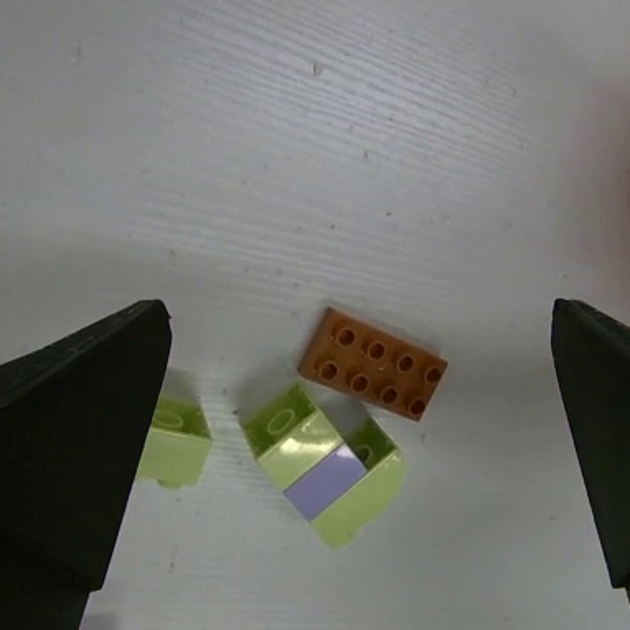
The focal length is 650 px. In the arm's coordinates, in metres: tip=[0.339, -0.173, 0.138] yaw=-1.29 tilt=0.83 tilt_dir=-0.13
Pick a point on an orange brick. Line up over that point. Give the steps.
Orange brick: pixel (355, 358)
Spot straight below the gripper: (245, 244)
Error right in the picture ≈ 0.044 m
Error up in the picture ≈ -0.053 m
Picture right, in the arm's axes = (cos(yaw), sin(yaw)) = (cos(-1.29), sin(-1.29)) = (0.277, -0.961)
Picture up, in the arm's axes = (-sin(yaw), cos(yaw)) = (0.961, 0.277)
Move = error right × picture right + error up × picture up = 0.044 × (0.277, -0.961) + (-0.053) × (0.961, 0.277) = (-0.039, -0.057) m
New position = tip + move = (0.339, -0.173) + (-0.039, -0.057) = (0.300, -0.230) m
Distance to move = √((-0.039)² + (-0.057)²) = 0.069 m
Lined up before moving (within 0.02 m)? 0.069 ≥ 0.02, so no
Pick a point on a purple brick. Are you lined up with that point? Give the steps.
Purple brick: pixel (340, 469)
Spot straight below the gripper: (245, 244)
Error right in the picture ≈ 0.029 m
Error up in the picture ≈ -0.092 m
Picture right, in the arm's axes = (cos(yaw), sin(yaw)) = (cos(-1.29), sin(-1.29)) = (0.277, -0.961)
Picture up, in the arm's axes = (-sin(yaw), cos(yaw)) = (0.961, 0.277)
Move = error right × picture right + error up × picture up = 0.029 × (0.277, -0.961) + (-0.092) × (0.961, 0.277) = (-0.080, -0.053) m
New position = tip + move = (0.339, -0.173) + (-0.080, -0.053) = (0.259, -0.226) m
Distance to move = √((-0.080)² + (-0.053)²) = 0.096 m
Lined up (within 0.02 m)? 0.096 ≥ 0.02, so no
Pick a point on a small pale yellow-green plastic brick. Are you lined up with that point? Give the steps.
Small pale yellow-green plastic brick: pixel (180, 436)
Spot straight below the gripper: (245, 244)
Error right in the picture ≈ -0.032 m
Error up in the picture ≈ -0.066 m
Picture right, in the arm's axes = (cos(yaw), sin(yaw)) = (cos(-1.29), sin(-1.29)) = (0.277, -0.961)
Picture up, in the arm's axes = (-sin(yaw), cos(yaw)) = (0.961, 0.277)
Move = error right × picture right + error up × picture up = -0.032 × (0.277, -0.961) + (-0.066) × (0.961, 0.277) = (-0.072, 0.012) m
New position = tip + move = (0.339, -0.173) + (-0.072, 0.012) = (0.267, -0.161) m
Distance to move = √((-0.072)² + 0.012²) = 0.073 m
Lined up (within 0.02 m)? 0.073 ≥ 0.02, so no
